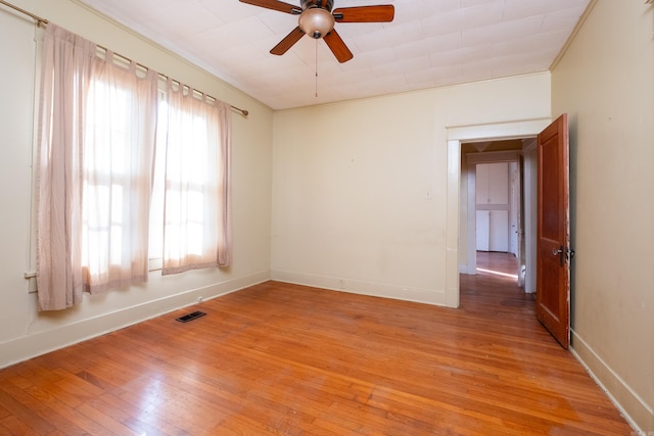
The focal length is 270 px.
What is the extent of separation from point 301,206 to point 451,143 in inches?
99.6

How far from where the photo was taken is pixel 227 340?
8.43 ft

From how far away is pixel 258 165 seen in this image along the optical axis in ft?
15.1

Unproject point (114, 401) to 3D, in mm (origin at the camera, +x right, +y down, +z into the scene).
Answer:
(-1343, 1165, 1696)

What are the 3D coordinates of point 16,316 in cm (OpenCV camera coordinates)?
(-242, 77, 209)

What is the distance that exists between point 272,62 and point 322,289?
3344 millimetres

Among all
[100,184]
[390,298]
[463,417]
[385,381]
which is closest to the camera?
[463,417]

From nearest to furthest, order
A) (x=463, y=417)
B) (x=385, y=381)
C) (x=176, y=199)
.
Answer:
(x=463, y=417)
(x=385, y=381)
(x=176, y=199)

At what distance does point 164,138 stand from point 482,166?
9152 millimetres

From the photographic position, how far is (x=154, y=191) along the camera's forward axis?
3.04m

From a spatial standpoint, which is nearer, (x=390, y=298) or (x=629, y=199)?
(x=629, y=199)

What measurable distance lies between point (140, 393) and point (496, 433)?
2.20m

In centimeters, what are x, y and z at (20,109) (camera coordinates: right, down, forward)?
(-240, -85, 210)

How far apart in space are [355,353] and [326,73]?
329 centimetres

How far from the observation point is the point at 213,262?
370 cm

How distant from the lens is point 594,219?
2.16 m

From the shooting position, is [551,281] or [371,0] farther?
[551,281]

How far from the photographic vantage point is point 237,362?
219 centimetres

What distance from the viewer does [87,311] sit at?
2.50m

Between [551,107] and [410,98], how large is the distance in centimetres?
169

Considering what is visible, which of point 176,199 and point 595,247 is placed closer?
point 595,247

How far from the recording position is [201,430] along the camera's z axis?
4.87 feet

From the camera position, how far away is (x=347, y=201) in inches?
171
